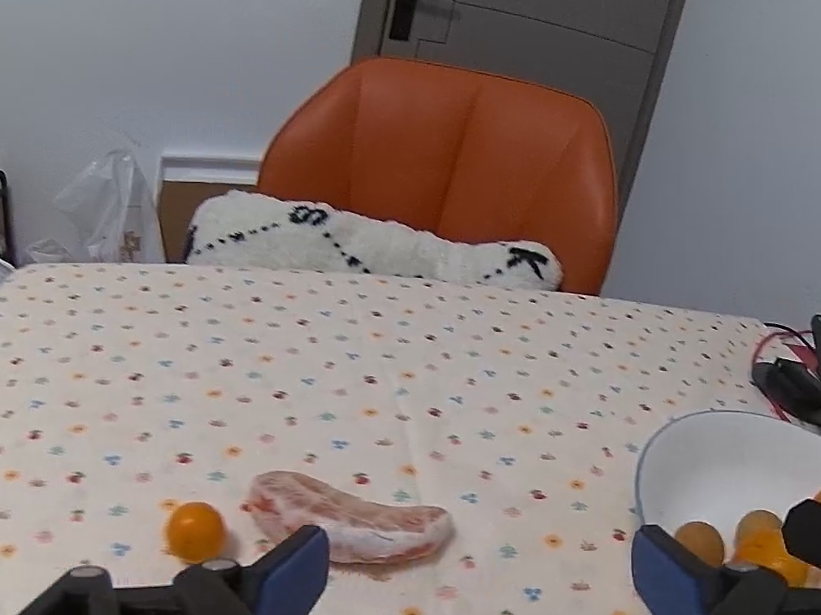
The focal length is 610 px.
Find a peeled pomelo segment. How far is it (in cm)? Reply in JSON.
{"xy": [351, 528], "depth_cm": 23.3}
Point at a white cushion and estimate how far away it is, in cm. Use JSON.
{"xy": [367, 250], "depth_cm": 70.7}
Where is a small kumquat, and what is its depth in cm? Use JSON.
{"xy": [193, 530], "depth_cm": 21.5}
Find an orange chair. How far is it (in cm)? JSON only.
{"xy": [440, 173], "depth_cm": 79.2}
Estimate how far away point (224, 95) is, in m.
1.374
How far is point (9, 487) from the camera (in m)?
0.221
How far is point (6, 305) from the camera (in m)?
0.337
